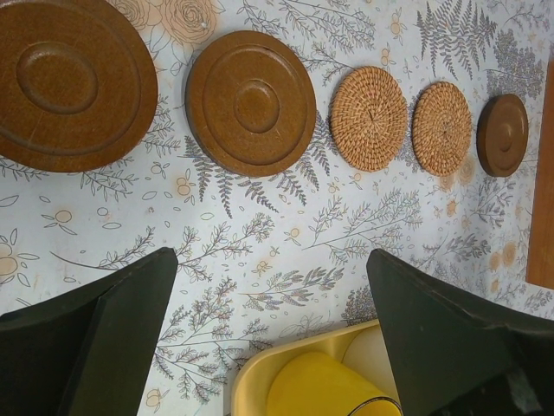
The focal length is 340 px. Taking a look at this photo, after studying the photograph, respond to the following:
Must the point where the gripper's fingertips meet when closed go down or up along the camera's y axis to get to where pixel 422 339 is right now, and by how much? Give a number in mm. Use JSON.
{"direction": "down", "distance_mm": 17}

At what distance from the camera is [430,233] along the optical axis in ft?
1.316

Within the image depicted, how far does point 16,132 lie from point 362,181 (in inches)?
10.82

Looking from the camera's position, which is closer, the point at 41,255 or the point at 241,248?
the point at 41,255

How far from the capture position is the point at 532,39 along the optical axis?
47.3cm

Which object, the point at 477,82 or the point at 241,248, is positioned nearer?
the point at 241,248

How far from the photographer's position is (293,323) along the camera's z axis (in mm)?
312

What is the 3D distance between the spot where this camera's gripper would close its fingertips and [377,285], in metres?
0.047

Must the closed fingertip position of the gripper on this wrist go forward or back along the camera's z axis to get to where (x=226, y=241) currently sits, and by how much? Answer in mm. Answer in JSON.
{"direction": "forward", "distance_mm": 119}

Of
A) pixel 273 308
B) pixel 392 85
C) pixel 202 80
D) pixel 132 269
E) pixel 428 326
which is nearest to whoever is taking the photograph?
pixel 428 326

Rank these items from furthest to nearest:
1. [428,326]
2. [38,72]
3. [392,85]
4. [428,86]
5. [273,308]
[428,86] → [392,85] → [273,308] → [38,72] → [428,326]

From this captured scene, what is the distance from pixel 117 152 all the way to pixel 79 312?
0.516 feet

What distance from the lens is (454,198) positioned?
1.375 feet

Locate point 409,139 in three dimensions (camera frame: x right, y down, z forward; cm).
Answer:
(14.2, -8.0, 36.5)

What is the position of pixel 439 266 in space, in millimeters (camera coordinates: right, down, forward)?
(200, 67, 418)

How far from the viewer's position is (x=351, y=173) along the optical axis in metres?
0.328

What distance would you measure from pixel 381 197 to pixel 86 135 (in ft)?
0.889

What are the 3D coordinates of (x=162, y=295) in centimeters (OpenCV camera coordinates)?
(-4.7, 3.3, 13.4)

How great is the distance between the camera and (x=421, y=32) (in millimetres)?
357

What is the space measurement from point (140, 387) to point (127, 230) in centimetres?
13.9

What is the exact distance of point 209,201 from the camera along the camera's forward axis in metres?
0.258

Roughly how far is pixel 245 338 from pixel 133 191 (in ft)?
0.500

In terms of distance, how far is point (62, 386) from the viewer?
0.072 m

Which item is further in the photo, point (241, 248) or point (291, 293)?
point (291, 293)

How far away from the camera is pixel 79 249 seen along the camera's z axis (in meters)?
0.217

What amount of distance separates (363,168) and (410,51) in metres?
0.141

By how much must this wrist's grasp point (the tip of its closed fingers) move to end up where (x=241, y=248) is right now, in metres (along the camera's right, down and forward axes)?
(-0.027, 0.010, 0.127)
